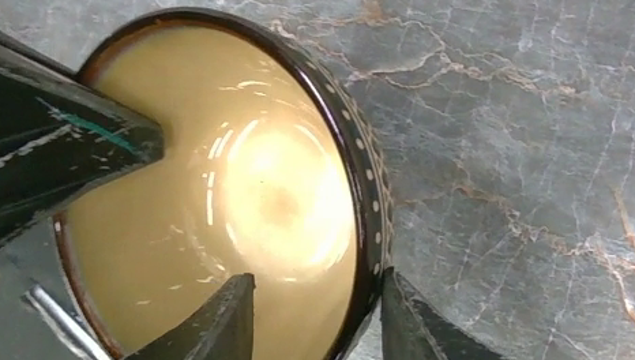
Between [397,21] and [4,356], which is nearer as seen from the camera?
[397,21]

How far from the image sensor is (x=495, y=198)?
0.224 m

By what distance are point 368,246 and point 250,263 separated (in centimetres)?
6.4

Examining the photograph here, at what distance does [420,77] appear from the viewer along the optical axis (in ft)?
0.797

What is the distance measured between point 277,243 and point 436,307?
0.252 feet

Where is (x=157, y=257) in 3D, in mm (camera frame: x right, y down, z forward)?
(-55, 27, 204)

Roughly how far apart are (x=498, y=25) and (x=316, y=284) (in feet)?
0.422

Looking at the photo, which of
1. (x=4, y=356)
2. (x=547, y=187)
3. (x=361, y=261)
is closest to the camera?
(x=361, y=261)

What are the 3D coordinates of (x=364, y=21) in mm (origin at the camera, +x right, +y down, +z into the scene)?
(20, -67, 256)

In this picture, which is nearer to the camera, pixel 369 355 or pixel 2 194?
pixel 2 194

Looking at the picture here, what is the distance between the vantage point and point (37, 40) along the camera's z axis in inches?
13.28

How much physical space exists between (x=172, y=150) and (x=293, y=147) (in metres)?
0.044

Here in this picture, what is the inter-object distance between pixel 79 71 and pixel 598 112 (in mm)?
178

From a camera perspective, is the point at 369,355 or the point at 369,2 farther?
the point at 369,2

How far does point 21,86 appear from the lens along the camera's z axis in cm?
15.5

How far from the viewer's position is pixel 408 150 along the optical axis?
241mm

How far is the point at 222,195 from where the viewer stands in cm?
19.9

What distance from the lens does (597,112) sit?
0.701 feet

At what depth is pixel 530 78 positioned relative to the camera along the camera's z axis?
225 millimetres

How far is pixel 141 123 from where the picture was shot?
7.38 inches

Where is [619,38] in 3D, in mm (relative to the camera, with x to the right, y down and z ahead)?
(109, -51, 214)

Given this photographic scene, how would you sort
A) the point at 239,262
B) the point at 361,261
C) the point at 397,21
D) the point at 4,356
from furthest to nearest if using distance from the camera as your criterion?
the point at 4,356
the point at 397,21
the point at 239,262
the point at 361,261

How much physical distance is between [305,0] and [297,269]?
0.453ft
